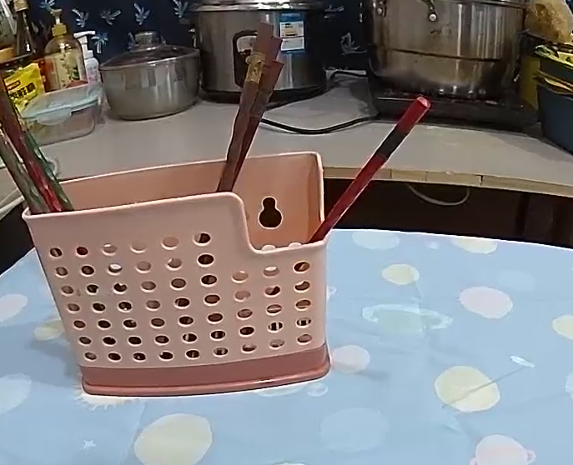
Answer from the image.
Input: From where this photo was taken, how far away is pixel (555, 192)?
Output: 614mm
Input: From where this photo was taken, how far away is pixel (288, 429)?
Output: 312mm
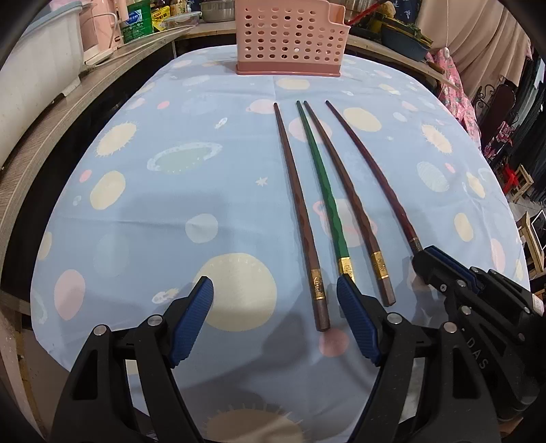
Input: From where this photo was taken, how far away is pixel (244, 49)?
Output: 242mm
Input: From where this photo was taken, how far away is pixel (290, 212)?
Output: 155mm
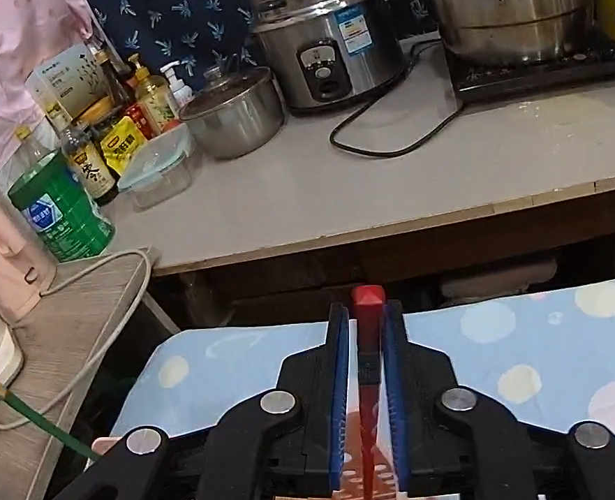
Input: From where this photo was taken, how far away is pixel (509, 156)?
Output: 459mm
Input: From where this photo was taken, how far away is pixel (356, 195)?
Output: 525mm
